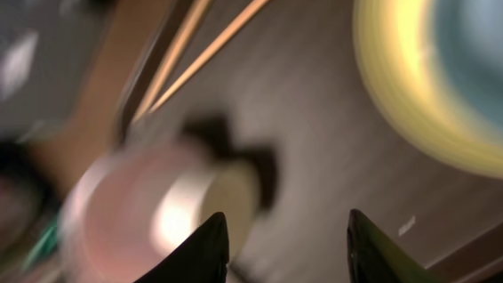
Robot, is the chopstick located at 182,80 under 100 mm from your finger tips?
no
